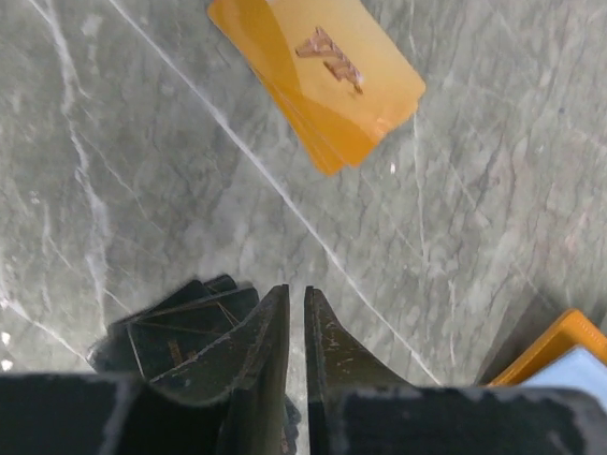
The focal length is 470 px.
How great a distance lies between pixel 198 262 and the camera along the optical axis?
0.195 m

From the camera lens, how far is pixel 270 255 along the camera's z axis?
0.671 ft

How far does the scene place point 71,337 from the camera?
0.183m

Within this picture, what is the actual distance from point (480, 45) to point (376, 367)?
19.9 cm

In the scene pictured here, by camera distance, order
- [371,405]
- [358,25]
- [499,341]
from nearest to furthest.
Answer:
[371,405]
[358,25]
[499,341]

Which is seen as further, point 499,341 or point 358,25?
point 499,341

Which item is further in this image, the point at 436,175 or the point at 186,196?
the point at 436,175

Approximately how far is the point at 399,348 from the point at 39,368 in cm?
15.9

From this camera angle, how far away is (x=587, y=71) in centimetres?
24.9

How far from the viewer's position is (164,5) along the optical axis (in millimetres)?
182

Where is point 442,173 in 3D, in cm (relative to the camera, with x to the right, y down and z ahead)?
(6.8, -2.7, 22.7)

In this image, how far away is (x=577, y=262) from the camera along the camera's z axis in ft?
0.854

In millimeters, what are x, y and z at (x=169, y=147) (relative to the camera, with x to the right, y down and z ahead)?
(-53, -32, 187)

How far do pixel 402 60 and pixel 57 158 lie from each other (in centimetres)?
15.1

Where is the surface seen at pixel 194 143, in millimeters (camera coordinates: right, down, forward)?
(-44, -34, 190)

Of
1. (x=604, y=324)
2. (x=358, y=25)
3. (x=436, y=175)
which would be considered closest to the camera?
(x=358, y=25)

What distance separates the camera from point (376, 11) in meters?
0.209

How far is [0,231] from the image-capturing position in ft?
0.565

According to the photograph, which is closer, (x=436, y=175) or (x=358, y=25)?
(x=358, y=25)

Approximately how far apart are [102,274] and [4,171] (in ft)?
0.166

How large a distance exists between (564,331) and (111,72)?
23.7 cm

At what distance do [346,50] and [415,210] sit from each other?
80mm

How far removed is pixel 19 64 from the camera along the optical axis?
17.0 cm
